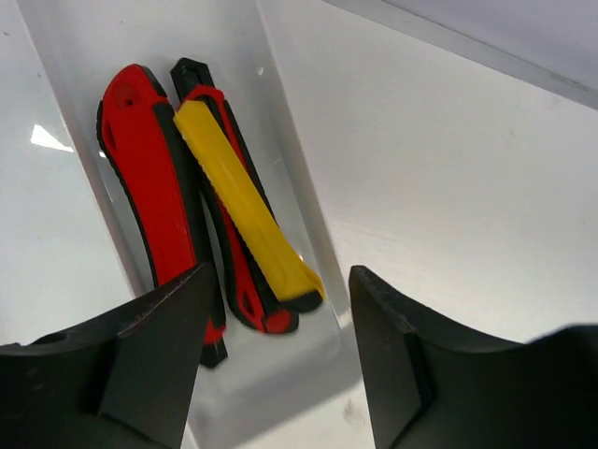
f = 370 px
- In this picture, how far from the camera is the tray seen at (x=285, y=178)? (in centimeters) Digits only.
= 21.6
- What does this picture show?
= It shows a robot or hand-held gripper above a pale tray containing red, black and yellow tools that look like utility knives.
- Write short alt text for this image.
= Dark gripper fingers over a pale tray of red, black and yellow tools.
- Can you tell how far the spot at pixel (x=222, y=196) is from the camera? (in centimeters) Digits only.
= 18.2
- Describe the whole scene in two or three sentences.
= A pale, narrow tray sits on a white surface and holds what look like red and black utility knives, with a yellow and black item lying on top of one of them. Two dark gripper fingers reach in from the bottom of the view. The right side is mostly empty white surface, with a pale raised edge near the top corner.
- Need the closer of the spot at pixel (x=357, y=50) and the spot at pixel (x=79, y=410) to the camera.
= spot at pixel (x=79, y=410)
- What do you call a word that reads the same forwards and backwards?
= A palindrome
